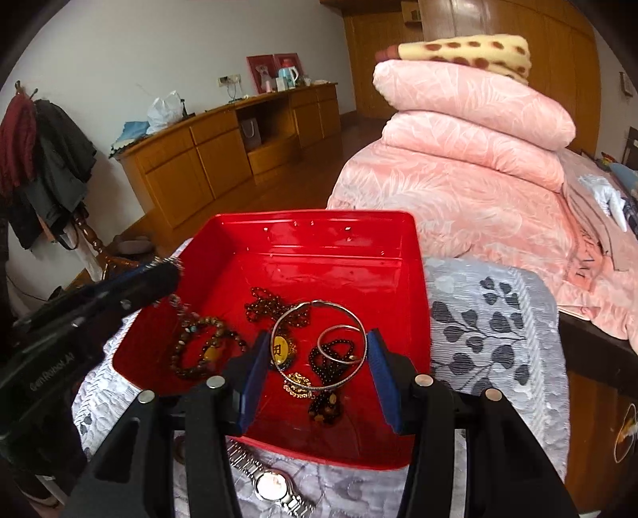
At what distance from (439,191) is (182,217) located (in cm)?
147.4

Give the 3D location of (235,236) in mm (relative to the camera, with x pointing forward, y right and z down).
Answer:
(317, -112, -47)

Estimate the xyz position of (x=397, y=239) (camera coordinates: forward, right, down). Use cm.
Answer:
(26.5, 8.8, -3.6)

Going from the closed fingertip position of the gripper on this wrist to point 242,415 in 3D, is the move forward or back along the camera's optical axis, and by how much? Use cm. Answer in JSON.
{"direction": "back", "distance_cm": 6.1}

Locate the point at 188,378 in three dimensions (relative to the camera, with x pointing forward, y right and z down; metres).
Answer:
(0.203, -0.130, 0.106)

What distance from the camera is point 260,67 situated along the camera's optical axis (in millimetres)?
1783

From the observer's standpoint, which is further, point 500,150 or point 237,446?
point 500,150

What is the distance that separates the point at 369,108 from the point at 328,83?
1515mm

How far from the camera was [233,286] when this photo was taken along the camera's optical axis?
29.7 centimetres

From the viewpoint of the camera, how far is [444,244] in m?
0.551

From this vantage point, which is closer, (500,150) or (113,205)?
(500,150)

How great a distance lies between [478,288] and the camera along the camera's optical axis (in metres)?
0.236

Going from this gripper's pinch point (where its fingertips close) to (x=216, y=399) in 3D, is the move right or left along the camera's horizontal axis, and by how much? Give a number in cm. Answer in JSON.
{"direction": "left", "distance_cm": 3.6}

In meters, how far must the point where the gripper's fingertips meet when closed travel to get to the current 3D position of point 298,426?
0.098

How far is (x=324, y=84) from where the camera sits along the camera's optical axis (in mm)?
1997

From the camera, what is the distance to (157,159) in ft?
3.609

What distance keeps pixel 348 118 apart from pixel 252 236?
378.8 centimetres

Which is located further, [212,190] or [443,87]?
[212,190]

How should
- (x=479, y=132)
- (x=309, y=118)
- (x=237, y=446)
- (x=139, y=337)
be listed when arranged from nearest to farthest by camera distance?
(x=237, y=446) → (x=139, y=337) → (x=479, y=132) → (x=309, y=118)

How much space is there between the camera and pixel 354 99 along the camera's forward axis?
10.653ft

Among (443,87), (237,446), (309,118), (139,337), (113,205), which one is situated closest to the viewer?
(237,446)

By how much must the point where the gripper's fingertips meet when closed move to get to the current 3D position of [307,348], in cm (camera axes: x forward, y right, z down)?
(9.2, -1.2, 3.5)

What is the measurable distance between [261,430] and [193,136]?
1.628m

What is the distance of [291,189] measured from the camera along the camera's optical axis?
157.5 centimetres

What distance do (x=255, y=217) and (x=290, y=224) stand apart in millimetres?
45

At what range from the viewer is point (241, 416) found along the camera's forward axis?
0.222 ft

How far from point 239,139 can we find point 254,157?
20.1 cm
